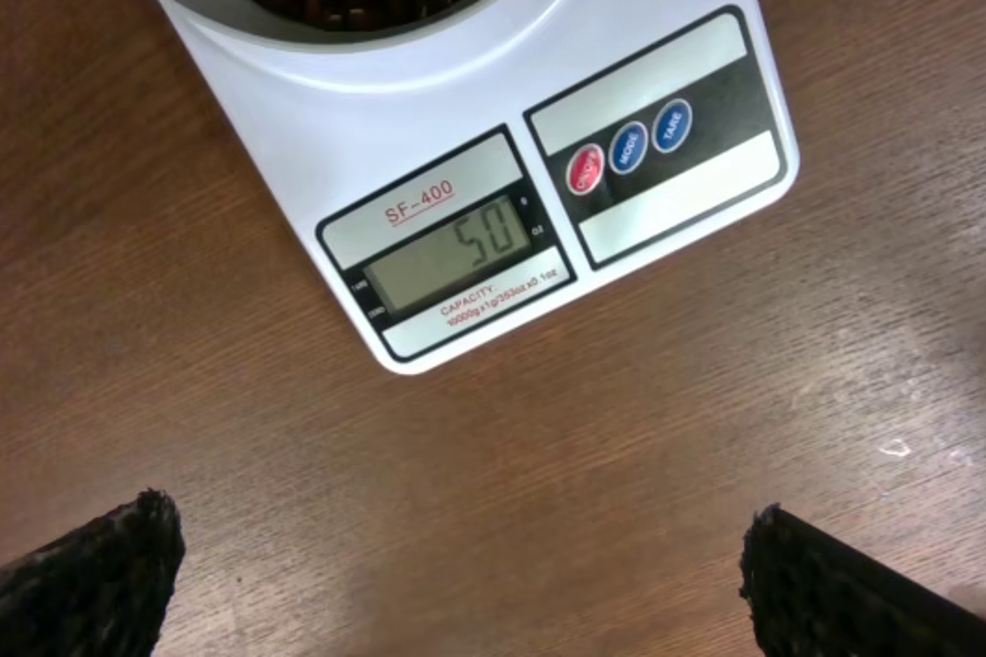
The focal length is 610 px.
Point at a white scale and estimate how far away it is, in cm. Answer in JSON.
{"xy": [499, 155], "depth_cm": 18.5}
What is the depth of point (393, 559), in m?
0.250
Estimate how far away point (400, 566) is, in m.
0.251
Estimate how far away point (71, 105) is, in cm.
20.3
